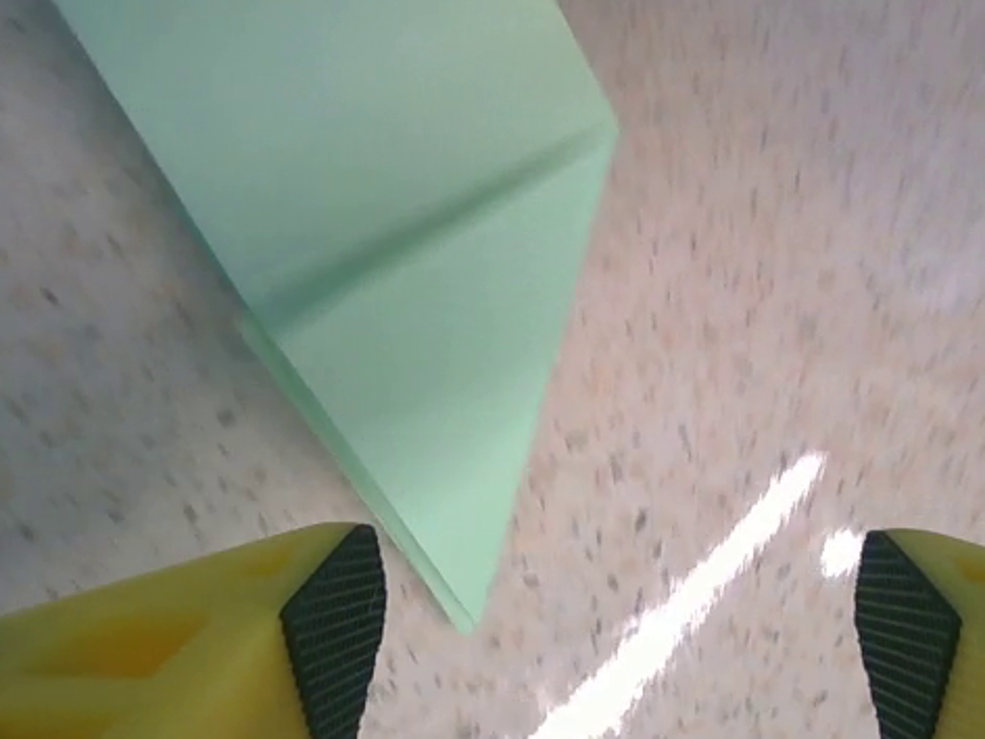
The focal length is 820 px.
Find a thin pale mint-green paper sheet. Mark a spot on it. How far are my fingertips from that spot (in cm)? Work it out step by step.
Where the fingertips would meet: at (620, 564), depth ≈ 9.3 cm
Thin pale mint-green paper sheet: at (362, 94), depth ≈ 17.7 cm
Forward = object depth - fingertip depth = 17.7 - 9.3 = 8.4 cm
Right of the fingertips ≈ -5.5 cm
Down from the fingertips ≈ -7.2 cm
Total distance = sqrt(forward^2 + right^2 + down^2) = sqrt(8.4^2 + (-5.5)^2 + (-7.2)^2) = 12.4 cm
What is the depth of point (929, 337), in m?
0.27
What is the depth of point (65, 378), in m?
0.19
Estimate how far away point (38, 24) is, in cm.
19.9
